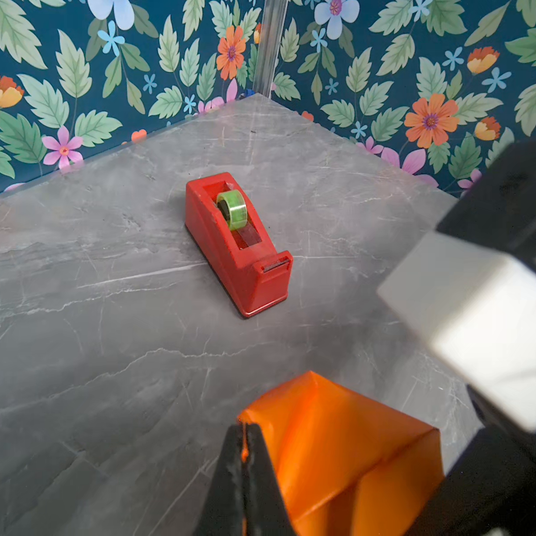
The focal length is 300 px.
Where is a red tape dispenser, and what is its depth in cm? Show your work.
Location: (223, 222)
Opposite edges: (199, 179), (277, 302)
Size in pixels = √((277 − 199)² + (302 − 179)²) = 146 px
Actual size ≈ 16.1 cm
Depth = focal length × actual size / size in pixels = 300 × 16.1 / 146 = 33.1 cm
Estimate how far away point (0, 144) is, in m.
0.373
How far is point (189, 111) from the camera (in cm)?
57.2
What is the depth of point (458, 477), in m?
0.094
